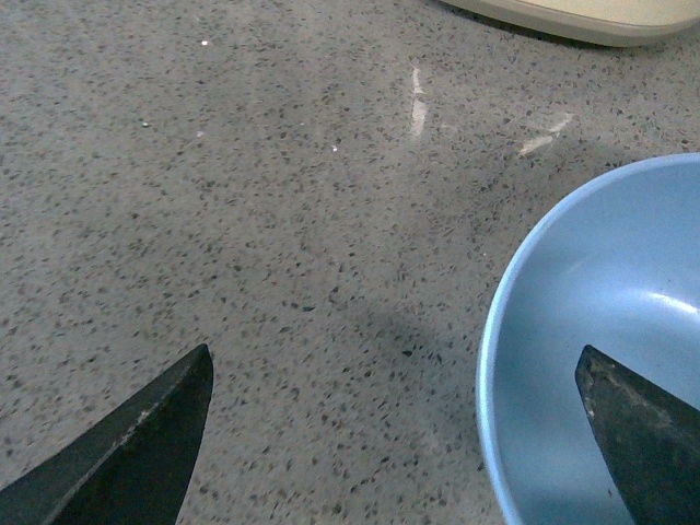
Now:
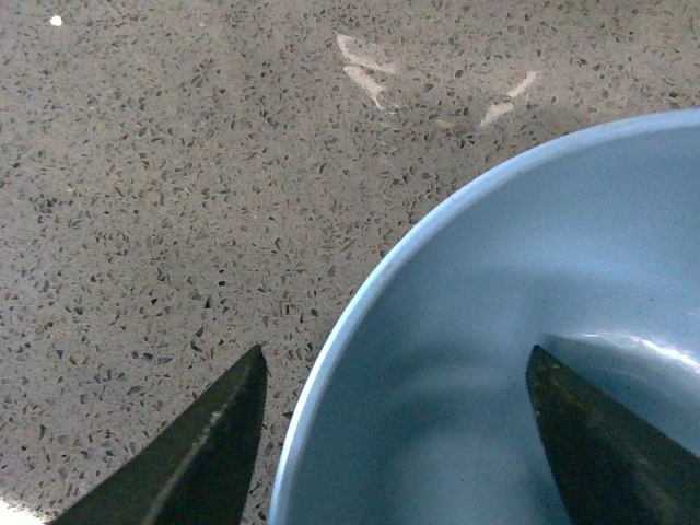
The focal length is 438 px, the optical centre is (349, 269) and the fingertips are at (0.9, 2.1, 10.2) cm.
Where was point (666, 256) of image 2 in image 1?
[680, 249]
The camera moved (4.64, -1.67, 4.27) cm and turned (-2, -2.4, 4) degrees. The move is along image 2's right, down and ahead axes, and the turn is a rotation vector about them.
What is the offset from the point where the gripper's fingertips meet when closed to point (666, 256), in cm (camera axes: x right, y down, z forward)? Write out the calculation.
Same point in image 1: (680, 249)
Lens distortion: small
Without the rotation = (680, 249) rotated by (2, 2.4, -4) degrees = (708, 208)
Parallax in y = 208 - 256 = -48 px
Pixels from centre = 208 - 269 = -61 px
Depth = (focal length * move down - pixels from centre * move ahead) / parallax = (438 * (-1.67) - (-61) * 4.27) / (-48) = (-731.46 - (-260.47)) / (-48) = -470.99 / (-48) = 9.8 cm
Right of the camera = (x - centre x) * depth / focal length = (666 - 349) * 9.8 / 438 = 7.1 cm
Down from the camera = (y - centre y) * depth / focal length = (256 - 269) * 9.8 / 438 = -0.3 cm
Offset = (right, down, depth) - fingertips = (7.1, -0.3, 9.8) - (0.9, 2.1, 10.2) = (6.2, -2.4, -0.4) cm
Between the fingers? no
